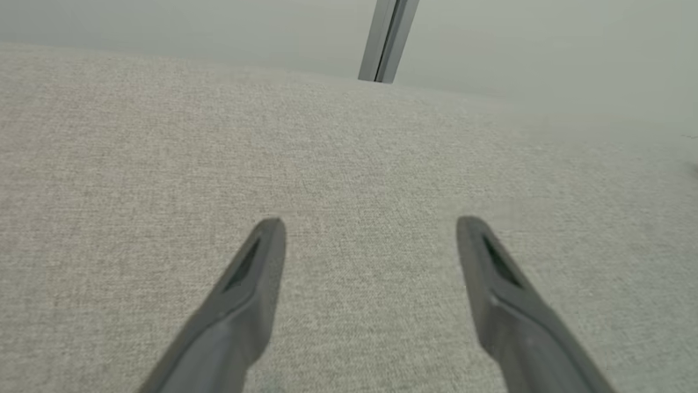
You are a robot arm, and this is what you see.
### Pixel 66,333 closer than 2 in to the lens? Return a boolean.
False

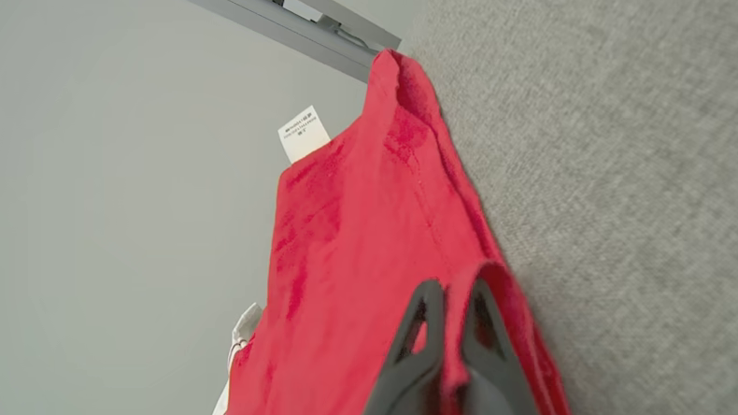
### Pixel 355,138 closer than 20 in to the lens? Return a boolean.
True

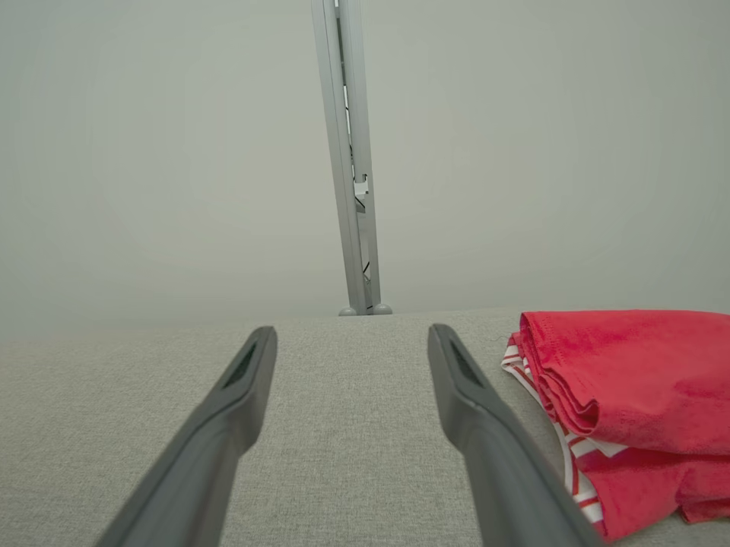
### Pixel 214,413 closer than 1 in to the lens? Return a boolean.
False

